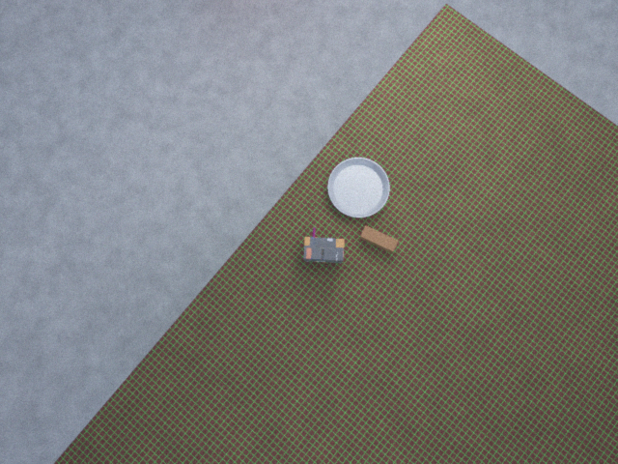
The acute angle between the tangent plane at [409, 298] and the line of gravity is 90°.
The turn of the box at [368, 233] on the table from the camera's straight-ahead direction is 65°.
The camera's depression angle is 81°.
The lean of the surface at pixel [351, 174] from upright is 90°.
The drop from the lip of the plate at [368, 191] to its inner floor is 0.6 inches.
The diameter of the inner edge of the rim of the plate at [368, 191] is 5.9 inches.
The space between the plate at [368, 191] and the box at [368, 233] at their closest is 0.9 inches.
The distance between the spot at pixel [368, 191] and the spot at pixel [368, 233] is 4.4 inches.
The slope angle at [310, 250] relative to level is 0°.
